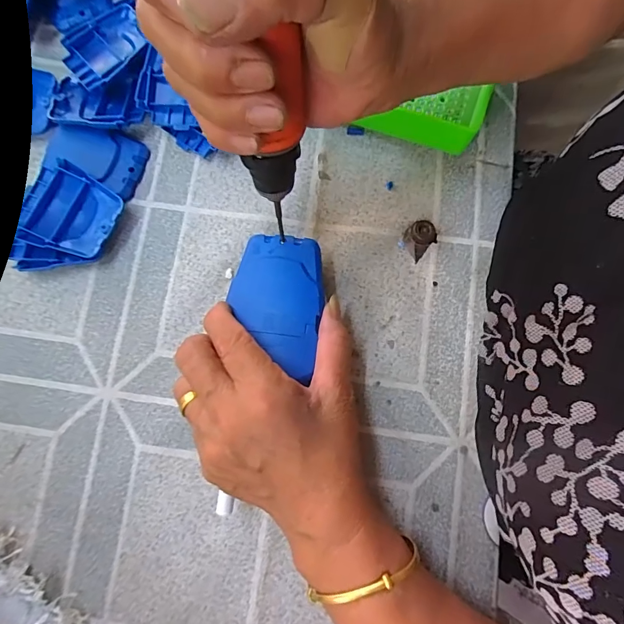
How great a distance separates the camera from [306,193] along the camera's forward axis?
293 mm

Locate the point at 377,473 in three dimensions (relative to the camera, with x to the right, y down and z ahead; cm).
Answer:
(4.2, 10.3, 25.8)

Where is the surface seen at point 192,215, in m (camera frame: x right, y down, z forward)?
(-0.085, -0.069, 0.290)

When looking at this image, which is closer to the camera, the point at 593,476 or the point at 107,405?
the point at 593,476

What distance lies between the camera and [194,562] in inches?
9.79

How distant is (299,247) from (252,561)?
0.197 metres

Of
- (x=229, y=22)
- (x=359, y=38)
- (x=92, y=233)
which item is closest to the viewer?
(x=229, y=22)

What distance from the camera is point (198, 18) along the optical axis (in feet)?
0.363

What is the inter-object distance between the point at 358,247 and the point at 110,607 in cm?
27.4

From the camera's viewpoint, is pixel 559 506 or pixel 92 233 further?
pixel 92 233

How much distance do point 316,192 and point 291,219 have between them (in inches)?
1.06

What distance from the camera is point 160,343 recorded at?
0.891 feet

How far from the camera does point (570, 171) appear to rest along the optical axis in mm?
188

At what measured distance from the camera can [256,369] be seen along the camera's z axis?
20.4 centimetres

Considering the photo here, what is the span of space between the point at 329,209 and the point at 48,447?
244 mm

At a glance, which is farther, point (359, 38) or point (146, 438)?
point (146, 438)

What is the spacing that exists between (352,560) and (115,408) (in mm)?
173

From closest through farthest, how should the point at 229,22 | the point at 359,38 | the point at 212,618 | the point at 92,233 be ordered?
1. the point at 229,22
2. the point at 359,38
3. the point at 212,618
4. the point at 92,233

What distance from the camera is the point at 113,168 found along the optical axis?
11.23 inches

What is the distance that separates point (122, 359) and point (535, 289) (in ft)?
0.816

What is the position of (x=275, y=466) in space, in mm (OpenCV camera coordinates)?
(-18, 76, 200)

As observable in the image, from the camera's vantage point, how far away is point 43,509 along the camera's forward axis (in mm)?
252

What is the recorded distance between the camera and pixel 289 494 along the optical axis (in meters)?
0.204
